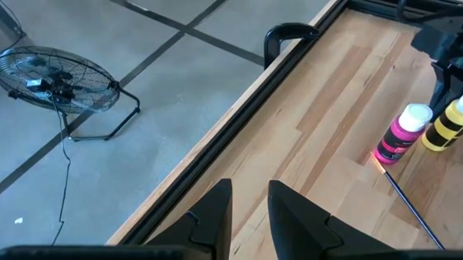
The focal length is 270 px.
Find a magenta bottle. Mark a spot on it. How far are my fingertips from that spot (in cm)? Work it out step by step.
Where the fingertips would meet: pixel (252, 196), depth ~ 11.0 cm
Magenta bottle: pixel (404, 132), depth ~ 31.1 cm
Forward = object depth - fingertip depth = 31.1 - 11.0 = 20.1 cm
Right of the fingertips ~ 19.8 cm
Down from the fingertips ~ -4.0 cm
Straight-line distance = sqrt(forward**2 + right**2 + down**2) = sqrt(20.1**2 + 19.8**2 + (-4.0)**2) = 28.5 cm
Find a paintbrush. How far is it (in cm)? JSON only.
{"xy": [376, 161], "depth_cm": 37.4}
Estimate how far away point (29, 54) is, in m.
1.15
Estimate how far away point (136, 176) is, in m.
1.42
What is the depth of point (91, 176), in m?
1.46
